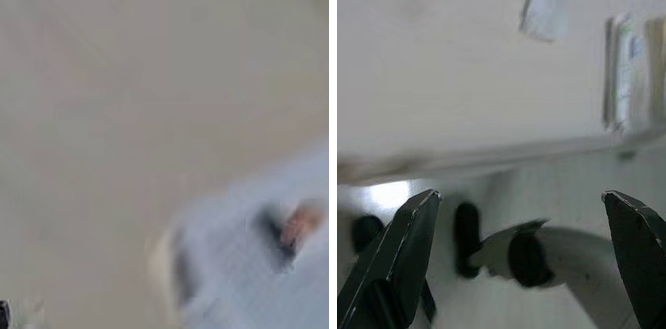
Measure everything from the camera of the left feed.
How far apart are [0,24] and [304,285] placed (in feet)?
1.05

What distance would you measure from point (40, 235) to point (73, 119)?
0.09 metres

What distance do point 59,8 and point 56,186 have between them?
158 millimetres

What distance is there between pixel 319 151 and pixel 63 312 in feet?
0.54

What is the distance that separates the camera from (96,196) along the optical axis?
395 millimetres

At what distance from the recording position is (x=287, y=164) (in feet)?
1.13

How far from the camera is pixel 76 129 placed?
1.407 ft

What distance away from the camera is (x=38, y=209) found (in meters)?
0.40

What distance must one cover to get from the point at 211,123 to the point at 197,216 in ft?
0.26

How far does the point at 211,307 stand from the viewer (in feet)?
1.05

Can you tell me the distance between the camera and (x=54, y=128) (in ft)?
1.43

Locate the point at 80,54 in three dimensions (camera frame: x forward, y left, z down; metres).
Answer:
(0.466, 0.060, -0.077)

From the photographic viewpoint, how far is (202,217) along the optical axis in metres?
0.34

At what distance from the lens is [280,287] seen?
315 mm

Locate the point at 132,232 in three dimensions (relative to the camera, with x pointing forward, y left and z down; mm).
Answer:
(374, 19, 40)

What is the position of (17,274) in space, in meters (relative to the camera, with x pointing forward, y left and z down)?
(0.379, 0.088, 0.066)

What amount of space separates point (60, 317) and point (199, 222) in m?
0.10

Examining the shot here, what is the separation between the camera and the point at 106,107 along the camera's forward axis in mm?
433
